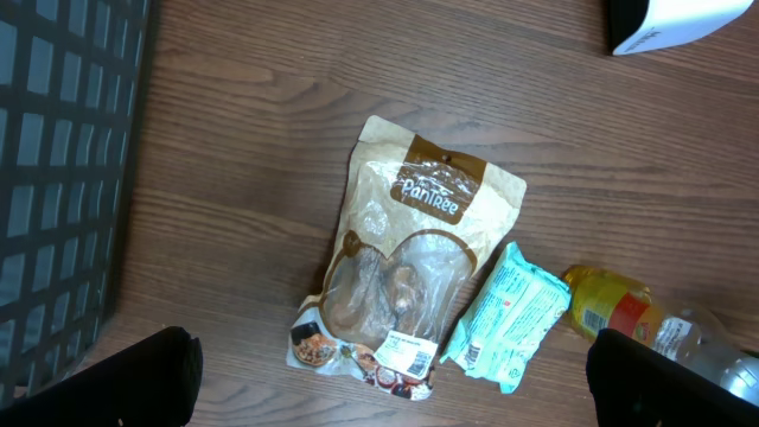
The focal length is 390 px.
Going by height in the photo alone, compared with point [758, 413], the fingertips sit higher.
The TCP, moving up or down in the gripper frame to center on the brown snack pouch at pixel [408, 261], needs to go 11.1 centimeters down.
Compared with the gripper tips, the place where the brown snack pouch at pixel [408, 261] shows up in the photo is higher.
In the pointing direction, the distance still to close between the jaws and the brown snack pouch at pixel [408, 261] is 21.1 centimeters.
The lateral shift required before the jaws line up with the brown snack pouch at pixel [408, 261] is 2.3 centimeters right.
